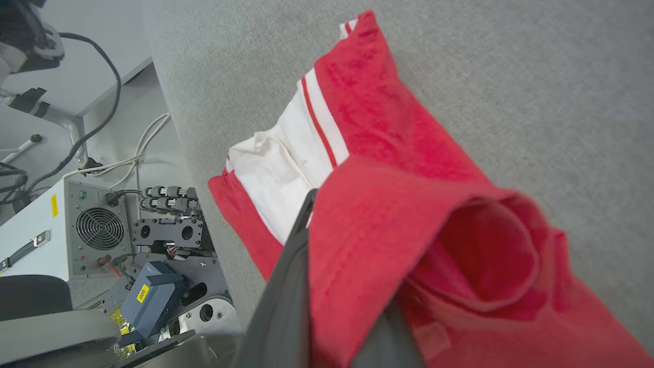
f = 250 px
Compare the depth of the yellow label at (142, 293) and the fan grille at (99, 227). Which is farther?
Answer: The fan grille
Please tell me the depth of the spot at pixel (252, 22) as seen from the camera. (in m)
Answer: ~0.240 m
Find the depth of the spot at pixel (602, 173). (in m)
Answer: ~0.126 m
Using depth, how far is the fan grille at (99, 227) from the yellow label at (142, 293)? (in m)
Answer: ~0.310 m
